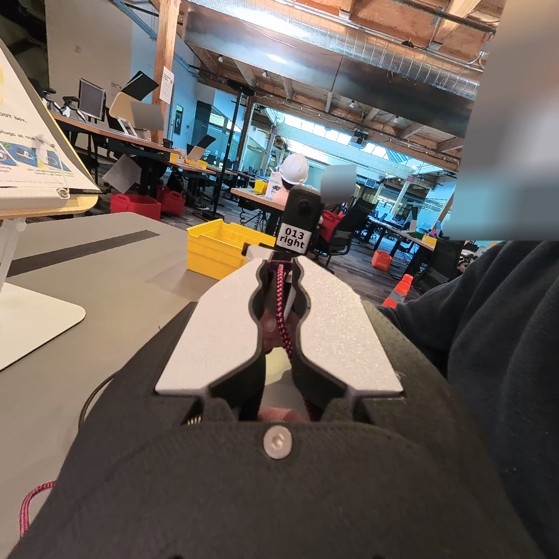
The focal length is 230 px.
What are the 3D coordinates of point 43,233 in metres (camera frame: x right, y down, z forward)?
(-0.529, -0.104, 0.525)

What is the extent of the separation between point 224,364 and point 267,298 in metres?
0.148

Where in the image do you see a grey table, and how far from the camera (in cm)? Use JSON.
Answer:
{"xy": [105, 287], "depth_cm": 42.4}

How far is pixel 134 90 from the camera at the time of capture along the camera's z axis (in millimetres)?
2093

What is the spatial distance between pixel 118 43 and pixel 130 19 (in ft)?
1.696

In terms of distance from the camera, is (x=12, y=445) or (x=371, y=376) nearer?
(x=371, y=376)

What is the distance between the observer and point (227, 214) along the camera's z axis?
4.647m

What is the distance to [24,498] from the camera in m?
0.176

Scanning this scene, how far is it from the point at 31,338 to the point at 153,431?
364 millimetres

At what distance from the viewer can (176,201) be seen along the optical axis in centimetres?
332.5

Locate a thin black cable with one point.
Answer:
[88, 402]

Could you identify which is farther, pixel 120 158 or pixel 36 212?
pixel 120 158

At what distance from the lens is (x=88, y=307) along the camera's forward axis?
368mm

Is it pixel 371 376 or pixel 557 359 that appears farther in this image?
pixel 557 359

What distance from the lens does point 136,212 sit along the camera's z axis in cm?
249.8

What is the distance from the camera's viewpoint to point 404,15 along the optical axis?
295.7cm

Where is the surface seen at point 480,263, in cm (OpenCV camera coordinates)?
(32.3, -2.5, 37.7)

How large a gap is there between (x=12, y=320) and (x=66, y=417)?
17.6 cm

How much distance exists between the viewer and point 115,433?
0.178 feet
